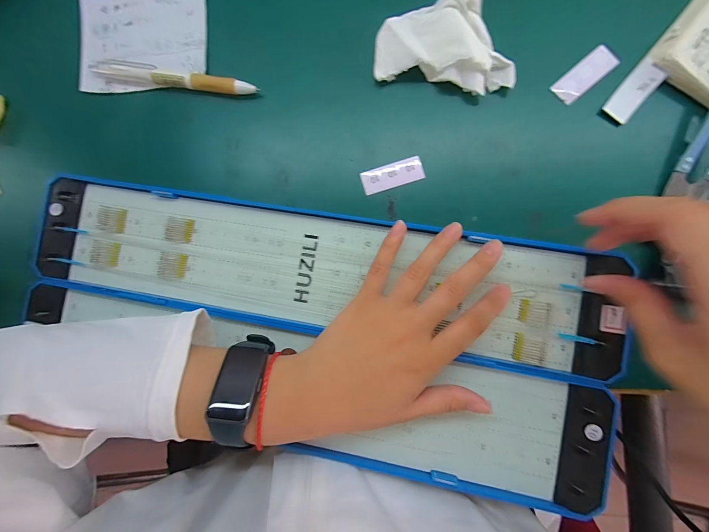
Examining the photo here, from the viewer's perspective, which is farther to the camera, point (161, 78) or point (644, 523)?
point (644, 523)

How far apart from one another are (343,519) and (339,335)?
0.109 metres

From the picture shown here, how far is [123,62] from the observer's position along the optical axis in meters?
0.253

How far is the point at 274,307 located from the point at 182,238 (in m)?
0.093

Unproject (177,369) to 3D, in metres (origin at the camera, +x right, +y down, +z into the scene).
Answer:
(-0.102, 0.060, 0.175)

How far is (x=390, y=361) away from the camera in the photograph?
0.605ft

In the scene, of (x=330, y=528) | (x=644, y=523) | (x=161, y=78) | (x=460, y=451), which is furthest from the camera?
(x=644, y=523)

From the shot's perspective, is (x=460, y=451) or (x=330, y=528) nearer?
(x=330, y=528)

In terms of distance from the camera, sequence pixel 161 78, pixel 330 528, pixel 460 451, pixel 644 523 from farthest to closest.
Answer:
pixel 644 523 → pixel 161 78 → pixel 460 451 → pixel 330 528

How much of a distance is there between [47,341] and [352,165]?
228 millimetres

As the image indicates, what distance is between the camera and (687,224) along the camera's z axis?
0.132 m

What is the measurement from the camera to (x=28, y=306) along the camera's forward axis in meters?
0.246

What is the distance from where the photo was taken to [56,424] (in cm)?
15.3

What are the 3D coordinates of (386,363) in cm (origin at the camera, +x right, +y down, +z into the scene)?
(1.9, 5.9, 18.4)

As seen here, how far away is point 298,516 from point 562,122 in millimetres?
320

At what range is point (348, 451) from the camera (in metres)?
0.217

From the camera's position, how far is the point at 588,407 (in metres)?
0.204

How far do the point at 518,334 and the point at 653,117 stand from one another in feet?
0.615

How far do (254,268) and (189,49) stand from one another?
193 millimetres

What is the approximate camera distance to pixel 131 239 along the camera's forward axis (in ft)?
0.809

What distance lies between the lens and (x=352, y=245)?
231 mm

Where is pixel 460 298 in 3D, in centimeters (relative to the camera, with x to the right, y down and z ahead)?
(6.6, 2.0, 18.7)
